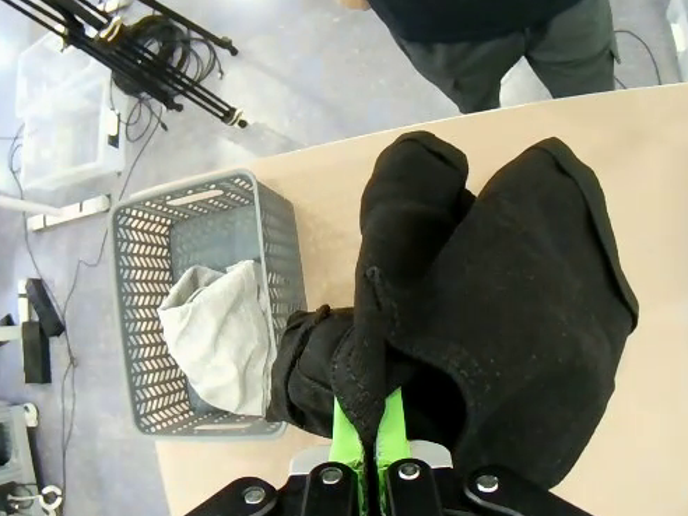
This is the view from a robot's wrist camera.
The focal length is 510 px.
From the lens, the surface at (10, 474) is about 1720 mm away.
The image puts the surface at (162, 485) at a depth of 1723 mm.
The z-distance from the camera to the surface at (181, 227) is 721 mm.
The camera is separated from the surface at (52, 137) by 1985 mm.
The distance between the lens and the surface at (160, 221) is 699 mm.
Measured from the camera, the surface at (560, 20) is 685 mm away.
